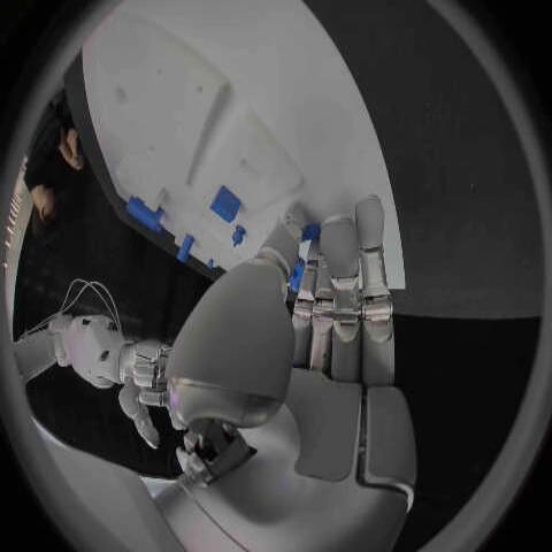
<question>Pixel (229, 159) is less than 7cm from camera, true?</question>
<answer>no</answer>
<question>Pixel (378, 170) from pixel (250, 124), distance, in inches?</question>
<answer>3in</answer>
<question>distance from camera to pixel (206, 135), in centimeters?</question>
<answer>9cm</answer>
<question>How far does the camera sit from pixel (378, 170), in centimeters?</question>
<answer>7cm</answer>
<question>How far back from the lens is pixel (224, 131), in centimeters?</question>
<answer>8cm</answer>
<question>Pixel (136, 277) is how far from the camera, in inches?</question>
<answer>26in</answer>
